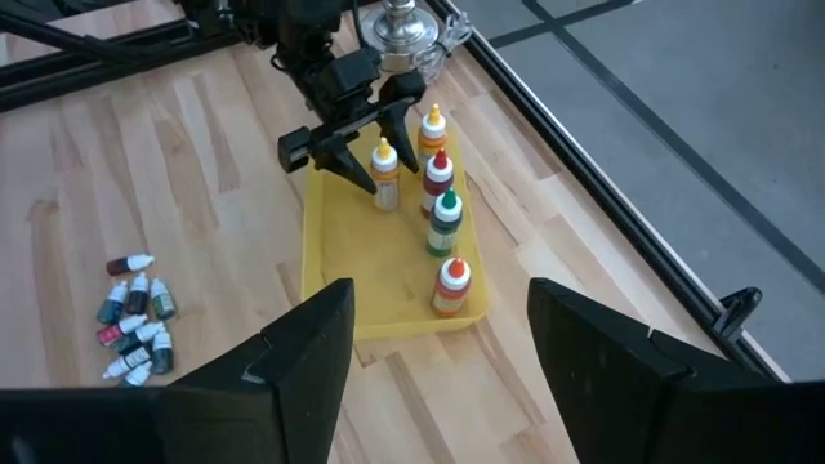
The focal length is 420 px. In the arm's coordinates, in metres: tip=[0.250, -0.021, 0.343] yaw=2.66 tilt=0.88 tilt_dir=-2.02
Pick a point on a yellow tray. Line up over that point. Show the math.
Yellow tray: at (365, 242)
Where the gripper would land: (433, 422)
Offset right in the picture ≈ -0.079 m
Offset up in the picture ≈ 0.201 m
Picture right, in the arm's axes = (cos(yaw), sin(yaw)) = (cos(2.66), sin(2.66)) = (-0.886, 0.463)
Picture up, in the arm's axes = (-sin(yaw), cos(yaw)) = (-0.463, -0.886)
Move = offset right · picture right + offset up · picture up = -0.079 · (-0.886, 0.463) + 0.201 · (-0.463, -0.886) = (-0.023, -0.215) m
Goal = tip + move = (0.250, -0.021) + (-0.023, -0.215) = (0.227, -0.236) m
Length of the move = √((-0.023)² + (-0.215)²) = 0.216 m
Lined up before the move (within 0.02 m)? 0.216 ≥ 0.02, so no
